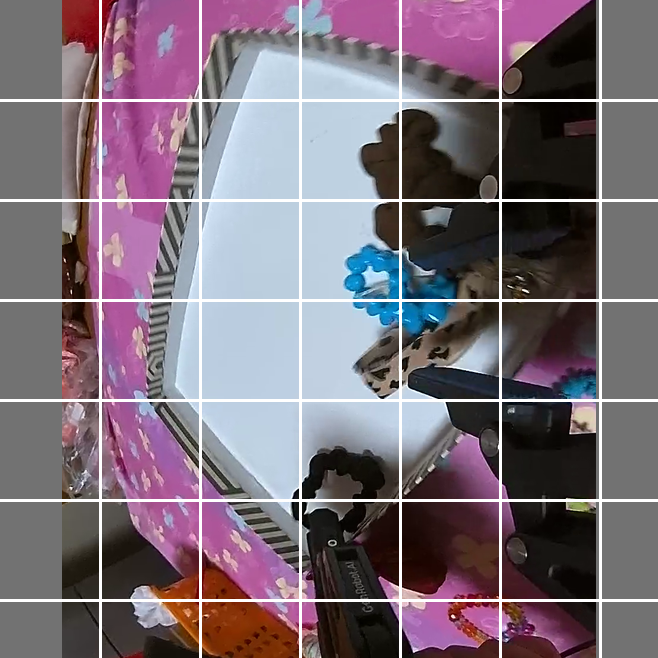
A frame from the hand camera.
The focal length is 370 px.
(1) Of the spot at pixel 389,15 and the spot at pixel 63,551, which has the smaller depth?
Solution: The spot at pixel 389,15.
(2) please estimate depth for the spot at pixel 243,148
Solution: ~219mm.
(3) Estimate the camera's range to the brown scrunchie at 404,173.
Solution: ~135mm.
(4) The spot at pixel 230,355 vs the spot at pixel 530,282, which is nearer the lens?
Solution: The spot at pixel 530,282.
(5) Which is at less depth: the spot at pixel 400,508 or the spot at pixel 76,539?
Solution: The spot at pixel 400,508.
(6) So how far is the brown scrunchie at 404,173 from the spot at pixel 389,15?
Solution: ~103mm.
